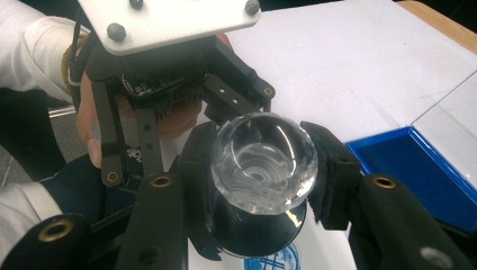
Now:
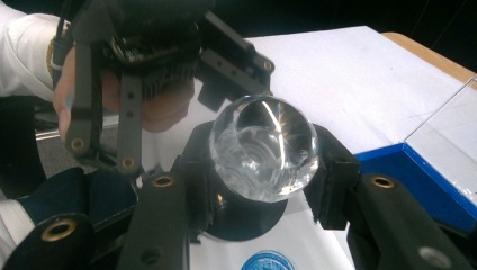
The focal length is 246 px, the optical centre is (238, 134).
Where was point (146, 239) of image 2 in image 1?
on the gripper
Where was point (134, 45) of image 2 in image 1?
moved
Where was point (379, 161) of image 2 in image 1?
[384, 146]
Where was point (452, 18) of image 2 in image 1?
out of view
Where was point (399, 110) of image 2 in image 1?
[410, 90]
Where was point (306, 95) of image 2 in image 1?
[314, 75]
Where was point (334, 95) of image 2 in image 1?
[343, 75]
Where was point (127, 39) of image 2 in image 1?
moved
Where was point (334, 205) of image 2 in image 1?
on the gripper
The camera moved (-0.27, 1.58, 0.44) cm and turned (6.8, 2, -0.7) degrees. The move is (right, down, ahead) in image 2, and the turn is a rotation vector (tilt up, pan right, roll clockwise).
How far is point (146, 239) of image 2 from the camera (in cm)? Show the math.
In image 1: it moves with the camera, so can't triangulate
Estimated depth ≈ 5.0 cm
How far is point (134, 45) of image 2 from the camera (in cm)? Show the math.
In image 1: it moved, so can't triangulate
Estimated depth ≈ 11.7 cm
